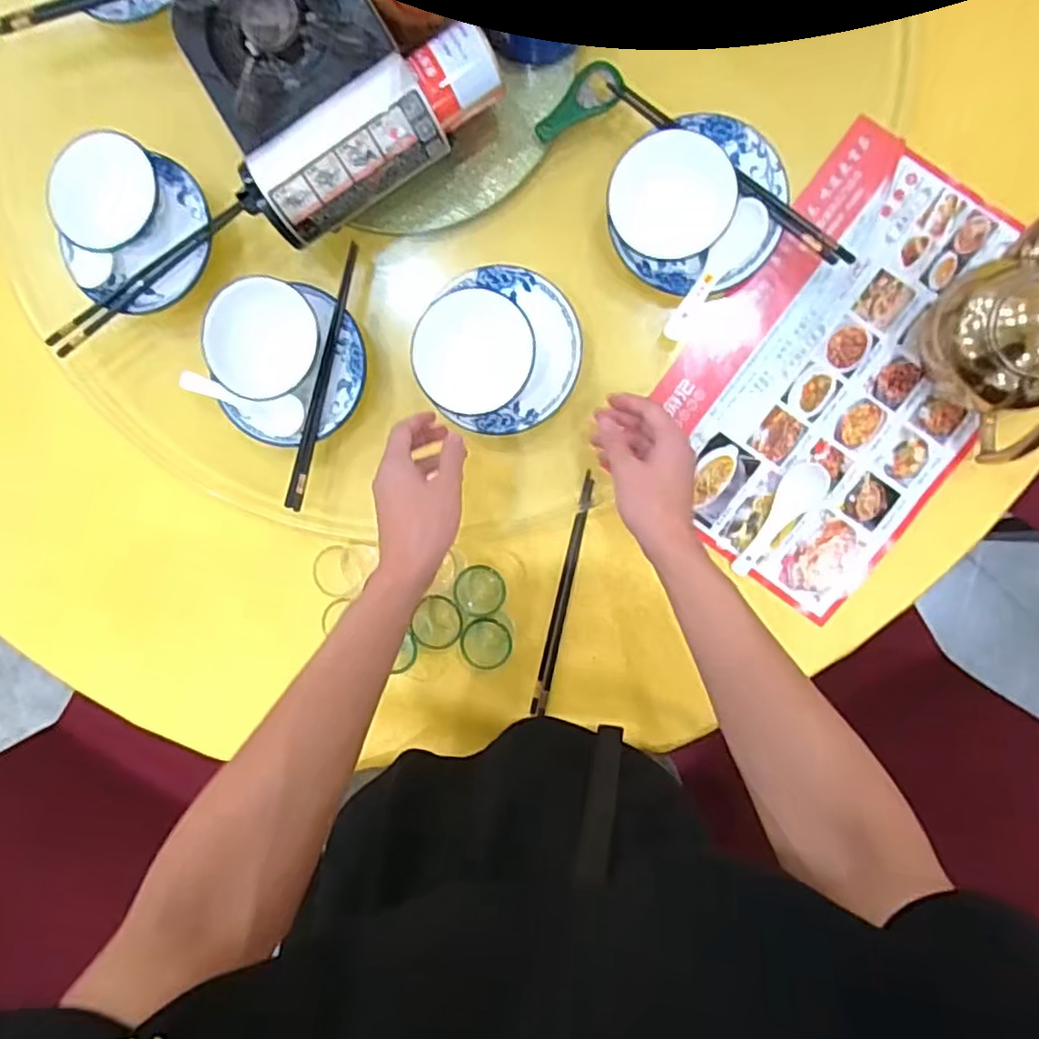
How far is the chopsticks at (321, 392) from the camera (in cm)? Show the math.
Opposite edges: (357, 244), (291, 510)
Real span ≈ 27.5 cm
Span in the image = √((357 - 291)² + (510 - 244)²) = 274 px
Focal length ≈ 640 px
Distance = focal length · real span / span in the image = 640 · 27.5 / 274 = 64.2 cm
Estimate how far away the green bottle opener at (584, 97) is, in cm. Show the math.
Opposite edges: (534, 132), (619, 72)
Real span ≈ 10.2 cm
Span in the image = √((619 - 534)² + (132 - 72)²) = 104 px
Distance = focal length · real span / span in the image = 640 · 10.2 / 104 = 62.8 cm
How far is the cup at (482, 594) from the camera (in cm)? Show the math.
Opposite edges: (452, 591), (506, 591)
Real span ≈ 5.5 cm
Span in the image = 506 - 452 = 54 px
Distance = focal length · real span / span in the image = 640 · 5.5 / 54 = 65.2 cm
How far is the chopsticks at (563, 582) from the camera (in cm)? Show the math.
Opposite edges: (592, 473), (535, 717)
Real span ≈ 26.6 cm
Span in the image = √((592 - 535)² + (717 - 473)²) = 251 px
Distance = focal length · real span / span in the image = 640 · 26.6 / 251 = 67.8 cm
